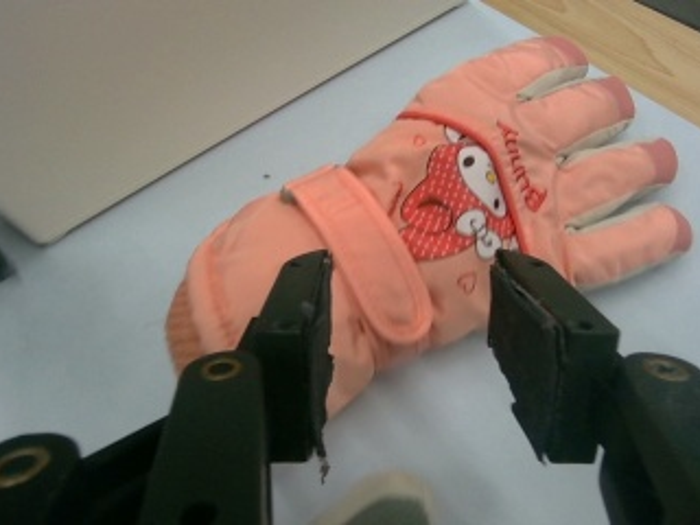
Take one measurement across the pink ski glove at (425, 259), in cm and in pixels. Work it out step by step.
Physical size: about 7.5 cm
Endpoints: (372, 143), (460, 335)
Size in pixels = sqrt((460 - 372)^2 + (335 - 143)^2) = 211 px
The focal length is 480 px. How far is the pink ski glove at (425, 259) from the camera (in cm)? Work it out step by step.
Distance = focal length * physical size / size in pixels = 480 * 7.5 / 211 = 17.1 cm
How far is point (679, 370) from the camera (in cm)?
6.8
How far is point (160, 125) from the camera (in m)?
0.219
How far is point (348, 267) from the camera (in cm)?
15.0
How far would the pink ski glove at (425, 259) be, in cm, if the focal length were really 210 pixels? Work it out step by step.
Distance = focal length * physical size / size in pixels = 210 * 7.5 / 211 = 7.5 cm
